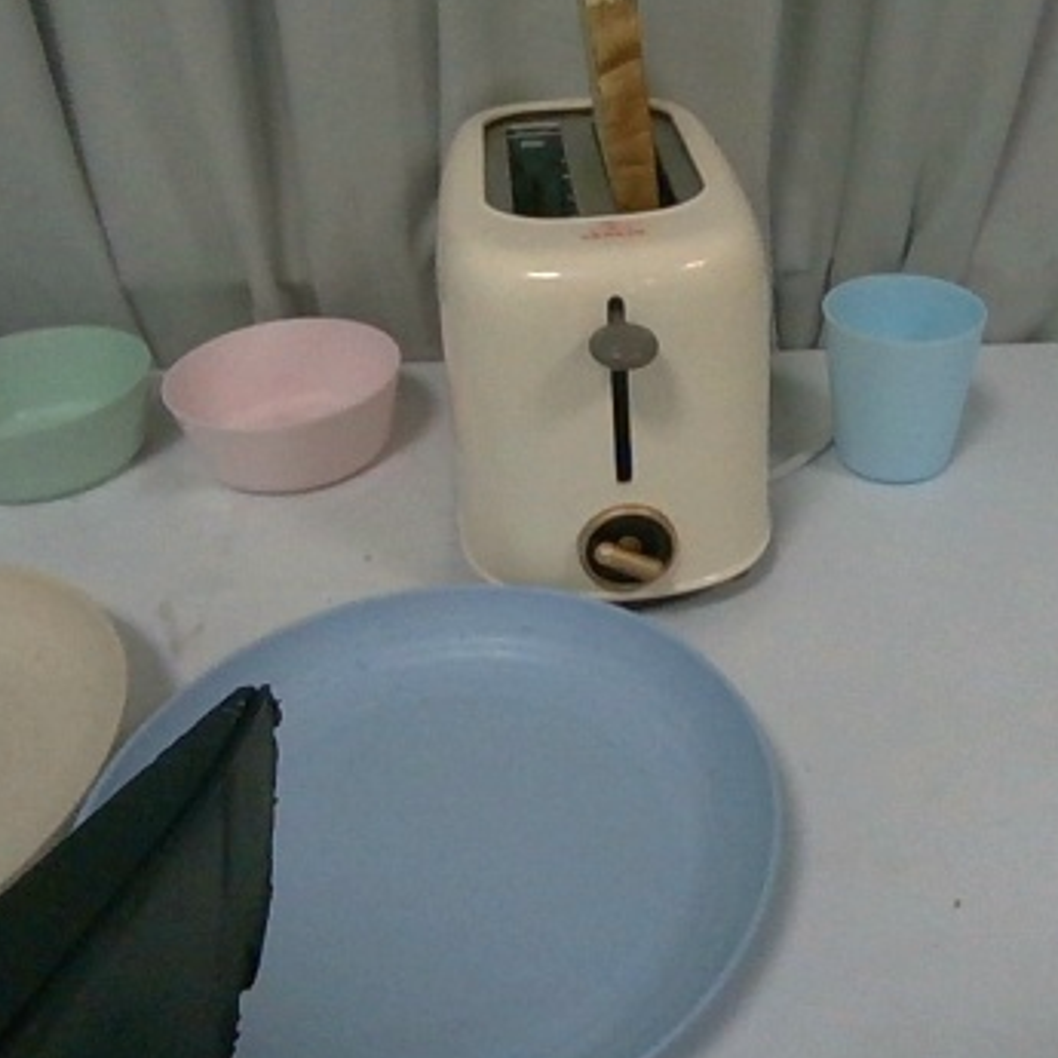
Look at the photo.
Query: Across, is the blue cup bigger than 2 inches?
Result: yes
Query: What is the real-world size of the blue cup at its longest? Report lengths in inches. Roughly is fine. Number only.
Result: 4
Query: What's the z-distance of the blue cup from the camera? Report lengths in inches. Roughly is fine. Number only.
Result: 22
